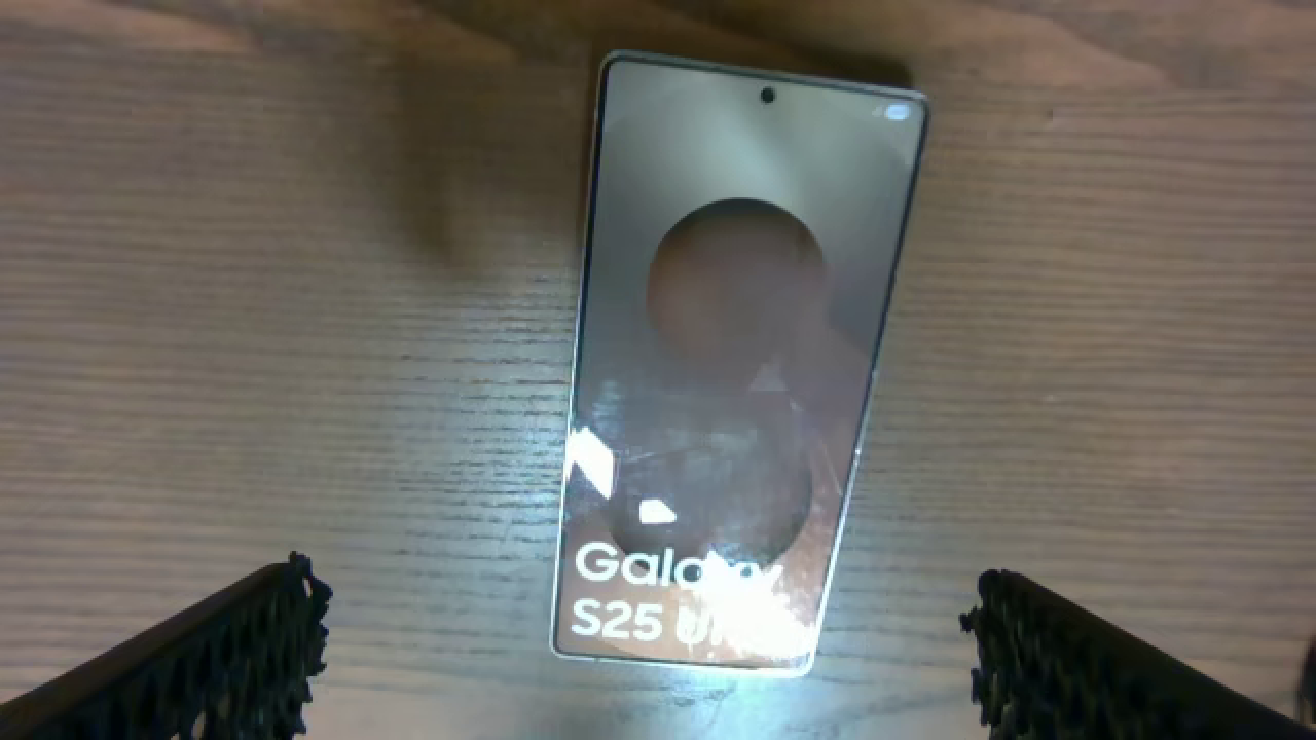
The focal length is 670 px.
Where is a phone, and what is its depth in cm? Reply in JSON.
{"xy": [755, 163], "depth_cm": 15.6}
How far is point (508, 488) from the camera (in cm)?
18.6
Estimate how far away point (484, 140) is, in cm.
16.0
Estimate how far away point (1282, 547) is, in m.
0.21
